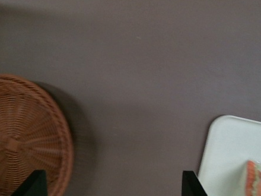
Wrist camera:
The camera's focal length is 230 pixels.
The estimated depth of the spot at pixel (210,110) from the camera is 428mm.
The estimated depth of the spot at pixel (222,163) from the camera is 426mm.
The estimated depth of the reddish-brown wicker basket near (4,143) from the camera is 489mm.
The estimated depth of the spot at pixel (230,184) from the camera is 425mm.
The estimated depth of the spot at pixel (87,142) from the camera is 473mm.
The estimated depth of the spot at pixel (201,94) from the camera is 430mm.
